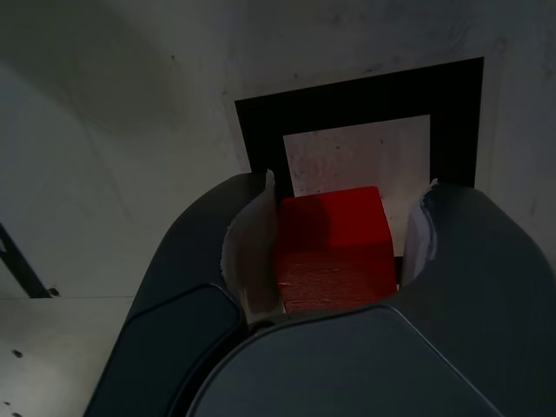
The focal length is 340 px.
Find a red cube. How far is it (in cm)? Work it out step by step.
Position in the image: (334, 252)
Edge pixels: (274, 259), (391, 242)
Apparent size = √((391 − 274)² + (259 − 242)²) = 118 px
Actual size ≈ 3.9 cm
Depth = focal length × actual size / apparent size = 340 × 3.9 / 118 = 11.2 cm
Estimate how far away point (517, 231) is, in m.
0.079
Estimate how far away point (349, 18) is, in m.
0.125
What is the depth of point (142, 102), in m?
0.155
